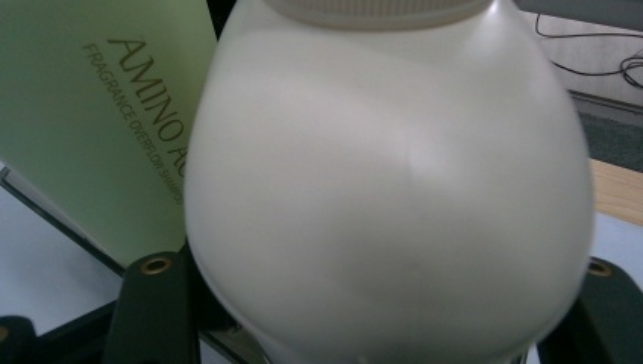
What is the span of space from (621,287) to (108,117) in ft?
0.41

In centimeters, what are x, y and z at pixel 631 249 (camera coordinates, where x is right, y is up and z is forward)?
(20.8, -4.6, 22.0)

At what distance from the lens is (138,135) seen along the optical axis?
93 mm

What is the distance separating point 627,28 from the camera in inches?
46.05

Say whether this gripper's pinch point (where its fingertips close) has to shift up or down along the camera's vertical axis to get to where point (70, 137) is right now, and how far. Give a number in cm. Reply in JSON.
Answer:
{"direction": "up", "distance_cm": 1.8}

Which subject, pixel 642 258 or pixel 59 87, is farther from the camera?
pixel 642 258

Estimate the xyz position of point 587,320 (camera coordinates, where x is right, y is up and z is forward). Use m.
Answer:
(0.047, -0.025, 0.058)

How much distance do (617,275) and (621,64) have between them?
6.330ft

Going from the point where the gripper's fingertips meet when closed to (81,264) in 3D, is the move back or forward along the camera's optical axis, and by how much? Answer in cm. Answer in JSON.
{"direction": "forward", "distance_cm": 11.5}

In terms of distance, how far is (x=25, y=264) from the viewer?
230 millimetres

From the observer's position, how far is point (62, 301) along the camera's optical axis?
21.2 cm

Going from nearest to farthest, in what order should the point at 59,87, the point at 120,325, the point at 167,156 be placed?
the point at 120,325
the point at 59,87
the point at 167,156

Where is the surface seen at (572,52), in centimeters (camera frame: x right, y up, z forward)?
(116.1, 59.6, 150.9)

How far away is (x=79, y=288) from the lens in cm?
21.6

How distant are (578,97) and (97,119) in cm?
167.3

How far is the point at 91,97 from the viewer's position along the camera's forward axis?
8.2 centimetres

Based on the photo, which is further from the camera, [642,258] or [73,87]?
[642,258]

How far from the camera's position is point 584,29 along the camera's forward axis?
162.5 centimetres

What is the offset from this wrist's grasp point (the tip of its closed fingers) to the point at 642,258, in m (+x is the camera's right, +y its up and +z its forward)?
(0.202, -0.044, 0.103)

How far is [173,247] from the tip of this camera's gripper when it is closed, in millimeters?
64

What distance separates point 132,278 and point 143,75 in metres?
0.05

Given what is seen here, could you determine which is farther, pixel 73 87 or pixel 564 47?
pixel 564 47

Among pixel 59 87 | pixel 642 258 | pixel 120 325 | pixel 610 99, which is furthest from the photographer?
pixel 610 99

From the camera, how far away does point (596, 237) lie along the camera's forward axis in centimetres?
22.6

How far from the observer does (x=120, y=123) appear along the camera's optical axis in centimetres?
8.9

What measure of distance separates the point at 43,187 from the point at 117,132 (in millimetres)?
36
